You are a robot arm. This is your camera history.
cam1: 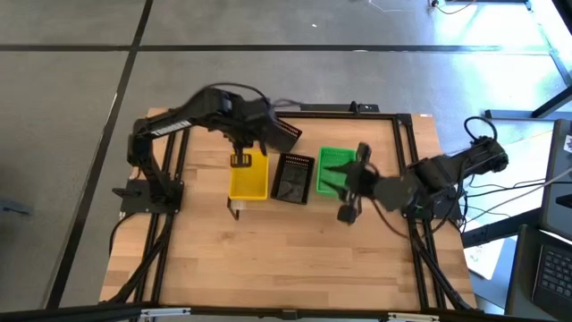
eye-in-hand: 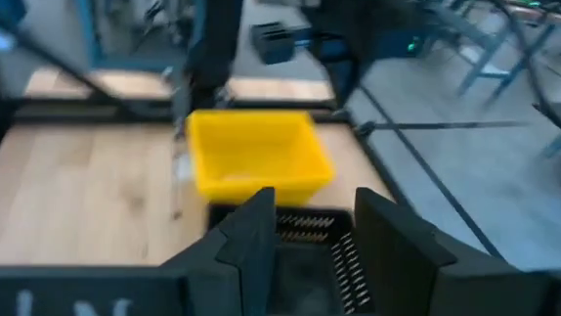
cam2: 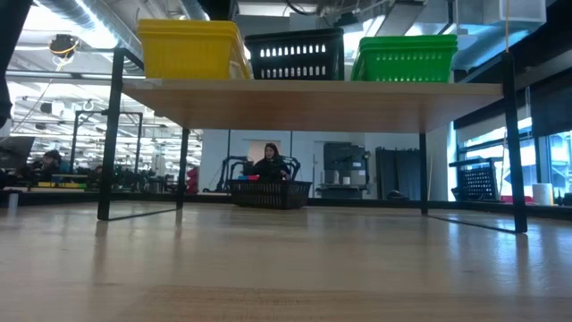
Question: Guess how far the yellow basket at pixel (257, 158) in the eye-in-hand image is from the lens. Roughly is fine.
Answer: 0.44 metres

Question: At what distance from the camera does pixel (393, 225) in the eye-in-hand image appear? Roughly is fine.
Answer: 0.08 metres

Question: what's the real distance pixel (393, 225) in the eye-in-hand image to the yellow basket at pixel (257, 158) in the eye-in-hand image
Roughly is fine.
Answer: 0.37 metres

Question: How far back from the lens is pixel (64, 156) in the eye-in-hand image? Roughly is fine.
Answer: 0.55 metres

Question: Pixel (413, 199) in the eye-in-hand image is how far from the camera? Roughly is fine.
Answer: 1.92 metres

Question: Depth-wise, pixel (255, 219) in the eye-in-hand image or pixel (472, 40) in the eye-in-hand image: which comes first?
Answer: pixel (255, 219) in the eye-in-hand image

